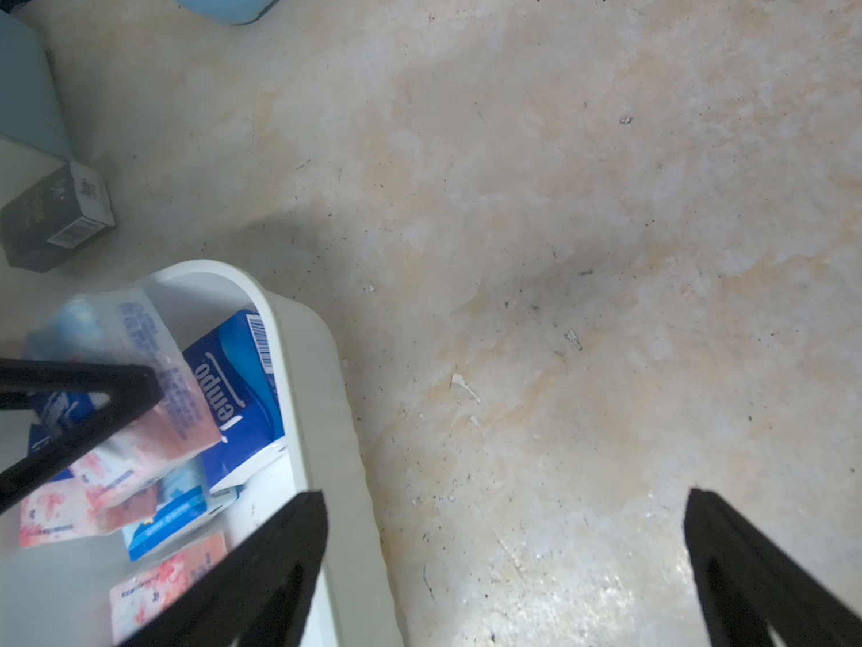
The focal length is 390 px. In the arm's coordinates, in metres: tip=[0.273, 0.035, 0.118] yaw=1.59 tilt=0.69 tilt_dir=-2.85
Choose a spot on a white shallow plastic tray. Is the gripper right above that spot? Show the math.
White shallow plastic tray: at (49, 583)
Going straight down, the gripper lands at: (536, 443)
Offset right in the picture ≈ -0.226 m
Offset up in the picture ≈ -0.061 m
Picture right, in the arm's axes = (cos(yaw), sin(yaw)) = (cos(1.59), sin(1.59)) = (-0.019, 1.000)
Picture up, in the arm's axes = (-sin(yaw), cos(yaw)) = (-1.000, -0.019)
Move = offset right × picture right + offset up × picture up = -0.226 × (-0.019, 1.000) + (-0.061) × (-1.000, -0.019) = (0.065, -0.225) m
Target = tip + move = (0.273, 0.035) + (0.065, -0.225) = (0.338, -0.190) m
Distance to move = √(0.065² + (-0.225)²) = 0.234 m
Lined up (within 0.02 m)? 0.234 ≥ 0.02, so no
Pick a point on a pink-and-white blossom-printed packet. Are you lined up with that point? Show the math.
Pink-and-white blossom-printed packet: at (141, 597)
Going straight down, the gripper lands at: (536, 443)
Offset right in the picture ≈ -0.192 m
Offset up in the picture ≈ -0.070 m
Picture right, in the arm's axes = (cos(yaw), sin(yaw)) = (cos(1.59), sin(1.59)) = (-0.019, 1.000)
Picture up, in the arm's axes = (-sin(yaw), cos(yaw)) = (-1.000, -0.019)
Move = offset right × picture right + offset up × picture up = -0.192 × (-0.019, 1.000) + (-0.070) × (-1.000, -0.019) = (0.074, -0.191) m
Target = tip + move = (0.273, 0.035) + (0.074, -0.191) = (0.347, -0.156) m
Distance to move = √(0.074² + (-0.191)²) = 0.205 m
Lined up (within 0.02 m)? 0.205 ≥ 0.02, so no
